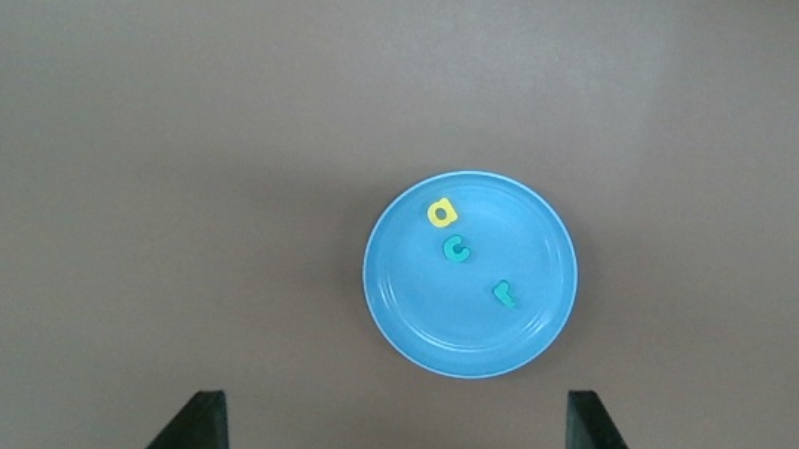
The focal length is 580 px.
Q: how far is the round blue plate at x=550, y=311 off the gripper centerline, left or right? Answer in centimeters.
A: right: 11.8 centimetres
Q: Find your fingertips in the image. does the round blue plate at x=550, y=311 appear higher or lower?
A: higher
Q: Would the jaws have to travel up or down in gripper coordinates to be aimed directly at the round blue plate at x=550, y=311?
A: down
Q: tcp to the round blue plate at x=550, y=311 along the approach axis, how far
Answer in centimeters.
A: 37.4 centimetres
